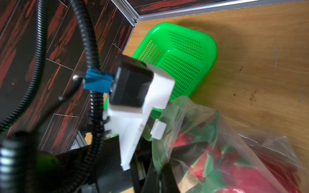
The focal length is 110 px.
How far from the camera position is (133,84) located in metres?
0.07

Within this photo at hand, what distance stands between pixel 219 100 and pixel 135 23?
0.66 metres

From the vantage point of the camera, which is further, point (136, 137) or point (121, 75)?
point (136, 137)

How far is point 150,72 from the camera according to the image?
7.8 cm

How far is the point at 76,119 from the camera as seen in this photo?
0.64 m

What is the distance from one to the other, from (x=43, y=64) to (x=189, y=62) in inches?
14.21

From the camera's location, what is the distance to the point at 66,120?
601mm

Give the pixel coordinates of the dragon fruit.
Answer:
(242, 177)

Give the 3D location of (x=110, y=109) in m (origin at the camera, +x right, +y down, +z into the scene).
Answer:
(-0.032, 0.009, 0.075)

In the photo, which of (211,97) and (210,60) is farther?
(211,97)

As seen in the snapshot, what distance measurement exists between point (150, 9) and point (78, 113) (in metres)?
0.68

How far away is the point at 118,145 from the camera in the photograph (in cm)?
11.2

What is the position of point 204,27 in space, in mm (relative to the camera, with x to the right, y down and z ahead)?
(170, -227, 386)

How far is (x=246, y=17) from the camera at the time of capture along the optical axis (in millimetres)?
319

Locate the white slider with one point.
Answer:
(158,129)

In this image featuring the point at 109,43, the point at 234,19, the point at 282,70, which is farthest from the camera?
the point at 109,43

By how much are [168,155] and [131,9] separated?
769 millimetres

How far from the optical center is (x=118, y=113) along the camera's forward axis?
3.05 inches

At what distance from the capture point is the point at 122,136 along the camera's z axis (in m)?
0.10
